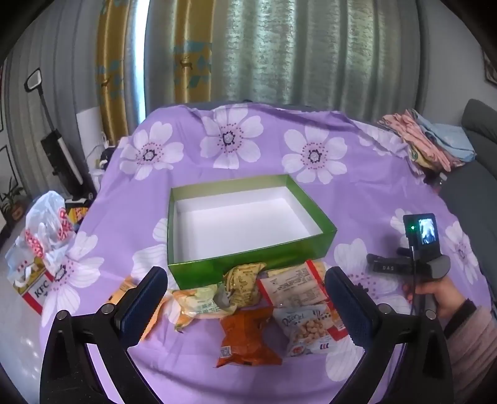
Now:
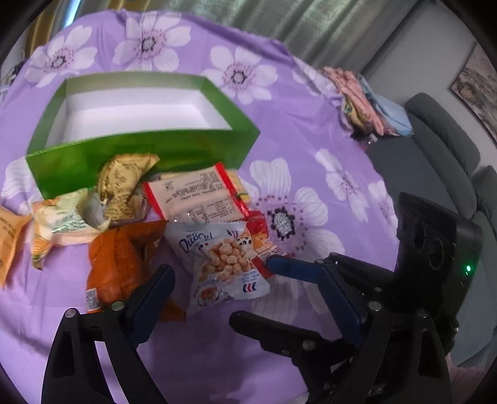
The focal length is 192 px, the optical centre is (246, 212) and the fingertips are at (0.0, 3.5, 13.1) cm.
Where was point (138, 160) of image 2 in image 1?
[252, 267]
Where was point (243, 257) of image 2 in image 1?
[321, 328]
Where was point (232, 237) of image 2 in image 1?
[315, 316]
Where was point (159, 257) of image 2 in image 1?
[268, 327]
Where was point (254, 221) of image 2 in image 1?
[332, 302]
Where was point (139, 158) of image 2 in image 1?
[253, 265]
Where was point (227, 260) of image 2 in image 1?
[311, 330]
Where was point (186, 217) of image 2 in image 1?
[287, 302]
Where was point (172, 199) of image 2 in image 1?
[277, 291]
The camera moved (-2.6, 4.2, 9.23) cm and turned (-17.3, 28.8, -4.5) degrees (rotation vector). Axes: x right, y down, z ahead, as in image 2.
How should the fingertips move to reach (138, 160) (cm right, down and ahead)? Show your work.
In image 1: (252, 267)
Lens distortion: too large to triangulate
Depth by eye ≈ 15.0 cm
Right of the camera ≈ -9.9 cm
Down from the camera ≈ -4.8 cm
From the fingertips = (right, down, depth) - fingertips = (-9.9, -4.8, 15.0) - (0.0, 3.5, 13.1) = (-9.9, -8.3, 1.9) cm
Between the fingers? no
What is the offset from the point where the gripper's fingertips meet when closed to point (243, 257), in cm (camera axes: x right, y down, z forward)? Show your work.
In image 1: (321, 328)
Lens distortion: too large to triangulate
Depth by eye ≈ 14.3 cm
Right of the camera = (x - centre x) * depth / focal length = (243 - 246) * 14.3 / 192 = -0.2 cm
Down from the camera = (y - centre y) * depth / focal length = (257 - 212) * 14.3 / 192 = 3.4 cm
From the fingertips = (right, down, depth) - fingertips = (-0.2, 3.4, 14.3) - (0.0, 3.5, 13.1) = (-0.2, -0.1, 1.2) cm
Between the fingers? maybe
